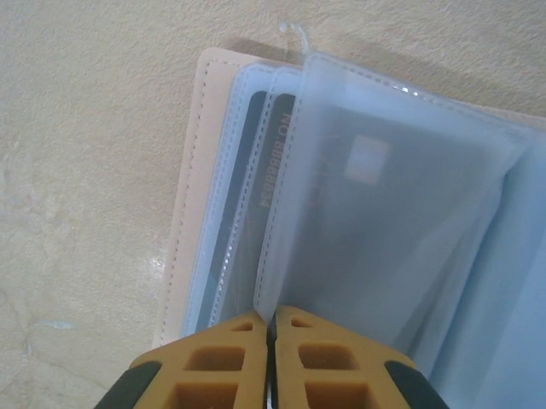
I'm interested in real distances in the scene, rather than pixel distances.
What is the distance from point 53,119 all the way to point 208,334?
0.319ft

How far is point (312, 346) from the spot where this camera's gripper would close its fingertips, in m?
0.02

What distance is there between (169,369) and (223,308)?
0.149 ft

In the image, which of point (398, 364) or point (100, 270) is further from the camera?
point (100, 270)

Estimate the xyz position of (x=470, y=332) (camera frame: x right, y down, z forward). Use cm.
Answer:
(5.4, 3.5, 8.9)

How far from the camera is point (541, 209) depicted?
8.0 cm

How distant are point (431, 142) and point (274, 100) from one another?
1.67 inches

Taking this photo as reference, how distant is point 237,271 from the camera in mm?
103

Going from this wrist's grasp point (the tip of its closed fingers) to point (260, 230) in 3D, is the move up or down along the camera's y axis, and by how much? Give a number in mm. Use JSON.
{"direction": "up", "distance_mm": 26}

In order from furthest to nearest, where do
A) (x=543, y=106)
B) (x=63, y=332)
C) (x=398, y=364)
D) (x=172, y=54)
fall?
(x=63, y=332) > (x=172, y=54) > (x=543, y=106) > (x=398, y=364)

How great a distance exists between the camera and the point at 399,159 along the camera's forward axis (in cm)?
8.8

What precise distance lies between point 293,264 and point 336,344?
29 millimetres

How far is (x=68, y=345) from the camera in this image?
0.13 meters

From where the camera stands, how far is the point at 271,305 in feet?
0.30

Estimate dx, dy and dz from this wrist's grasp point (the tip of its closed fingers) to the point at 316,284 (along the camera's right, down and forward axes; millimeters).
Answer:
(12, -10, 4)

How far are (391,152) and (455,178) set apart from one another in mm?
17

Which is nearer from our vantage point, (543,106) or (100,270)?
(543,106)

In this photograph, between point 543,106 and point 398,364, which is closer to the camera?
point 398,364

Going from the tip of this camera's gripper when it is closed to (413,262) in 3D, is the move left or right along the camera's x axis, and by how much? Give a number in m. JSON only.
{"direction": "right", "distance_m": 0.038}

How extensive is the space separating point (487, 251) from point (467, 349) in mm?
28

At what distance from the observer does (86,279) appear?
0.403 ft

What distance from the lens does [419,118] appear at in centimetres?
8.5

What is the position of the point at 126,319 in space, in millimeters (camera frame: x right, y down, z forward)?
(-52, 42, 120)

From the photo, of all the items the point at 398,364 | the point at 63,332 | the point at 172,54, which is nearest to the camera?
the point at 398,364

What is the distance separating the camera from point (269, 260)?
0.311 ft

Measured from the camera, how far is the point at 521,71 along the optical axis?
3.30 inches

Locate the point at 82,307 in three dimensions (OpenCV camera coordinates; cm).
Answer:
(-7.1, 3.9, 12.5)
